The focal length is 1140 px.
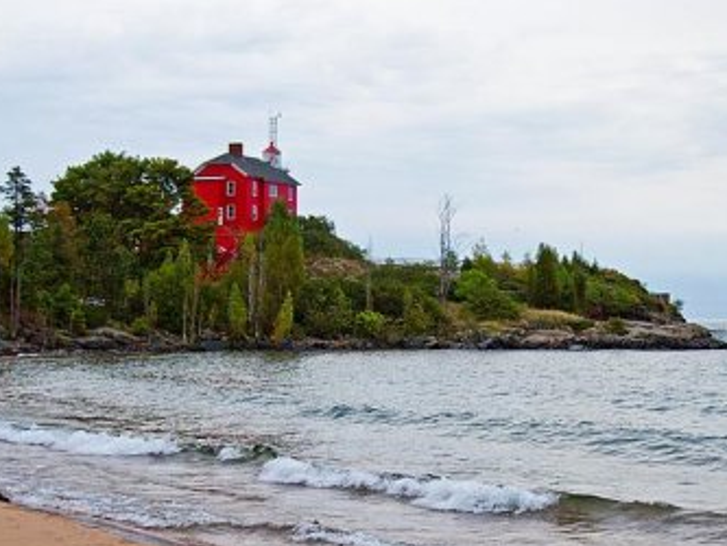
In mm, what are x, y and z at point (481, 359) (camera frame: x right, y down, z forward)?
(7280, 5365, 69888)

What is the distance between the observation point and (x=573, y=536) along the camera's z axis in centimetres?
1376

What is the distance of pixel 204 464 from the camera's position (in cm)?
2036

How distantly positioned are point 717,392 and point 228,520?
29494 mm

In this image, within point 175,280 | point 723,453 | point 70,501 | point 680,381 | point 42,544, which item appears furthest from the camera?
point 175,280

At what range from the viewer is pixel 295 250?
8000 centimetres

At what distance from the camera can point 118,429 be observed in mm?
25424

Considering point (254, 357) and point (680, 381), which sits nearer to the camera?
point (680, 381)

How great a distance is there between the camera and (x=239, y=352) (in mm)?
72295

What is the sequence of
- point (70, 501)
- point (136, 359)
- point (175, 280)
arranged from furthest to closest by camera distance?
point (175, 280) → point (136, 359) → point (70, 501)

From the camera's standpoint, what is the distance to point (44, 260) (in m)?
76.9

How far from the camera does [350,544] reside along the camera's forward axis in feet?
42.0

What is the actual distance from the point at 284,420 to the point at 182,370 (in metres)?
23.7

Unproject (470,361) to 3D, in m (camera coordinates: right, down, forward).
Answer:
(6.29, 5.23, 66.52)

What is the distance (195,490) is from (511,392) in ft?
79.1

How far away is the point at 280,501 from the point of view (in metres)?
16.3

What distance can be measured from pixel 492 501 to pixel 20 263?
6527cm

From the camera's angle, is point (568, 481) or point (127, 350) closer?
point (568, 481)

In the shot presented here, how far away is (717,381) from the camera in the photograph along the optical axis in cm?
4766

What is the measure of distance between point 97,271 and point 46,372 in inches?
1258

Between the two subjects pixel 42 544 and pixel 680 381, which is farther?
pixel 680 381

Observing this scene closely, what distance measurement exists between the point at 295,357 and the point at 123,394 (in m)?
31.9

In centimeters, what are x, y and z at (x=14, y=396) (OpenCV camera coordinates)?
(-1071, 380, 3469)
